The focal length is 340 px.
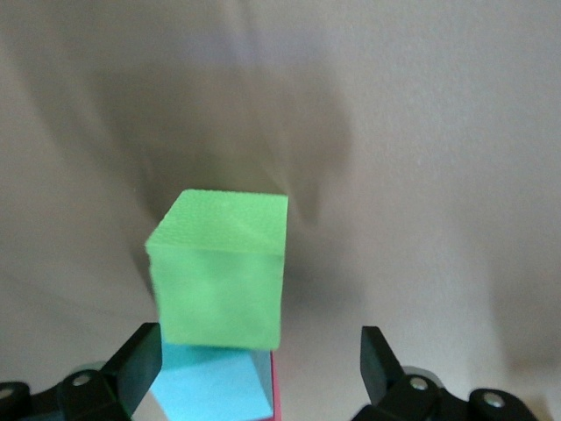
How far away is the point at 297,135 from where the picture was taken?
17.7 cm

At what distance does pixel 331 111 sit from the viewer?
0.556 ft

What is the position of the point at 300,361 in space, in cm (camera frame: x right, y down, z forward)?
(1.3, 11.5, 26.5)

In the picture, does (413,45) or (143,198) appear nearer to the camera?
(413,45)

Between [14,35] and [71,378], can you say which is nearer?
[71,378]

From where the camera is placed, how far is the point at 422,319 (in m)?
0.230

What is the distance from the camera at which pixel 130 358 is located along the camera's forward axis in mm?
120

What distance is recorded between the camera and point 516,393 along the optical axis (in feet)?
0.852

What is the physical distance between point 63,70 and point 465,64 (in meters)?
0.196

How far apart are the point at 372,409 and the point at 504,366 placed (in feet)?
0.725

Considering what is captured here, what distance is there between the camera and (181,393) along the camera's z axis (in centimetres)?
19.0

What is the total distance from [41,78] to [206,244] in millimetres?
127

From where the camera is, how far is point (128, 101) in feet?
0.578

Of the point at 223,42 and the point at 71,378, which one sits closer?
the point at 71,378

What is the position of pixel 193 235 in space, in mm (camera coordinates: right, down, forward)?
(-41, 10, 154)

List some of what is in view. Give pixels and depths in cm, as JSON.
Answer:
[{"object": "light blue block", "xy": [210, 386], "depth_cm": 18.8}, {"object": "green block", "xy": [220, 273], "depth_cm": 15.0}]

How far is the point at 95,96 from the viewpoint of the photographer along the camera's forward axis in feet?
0.579
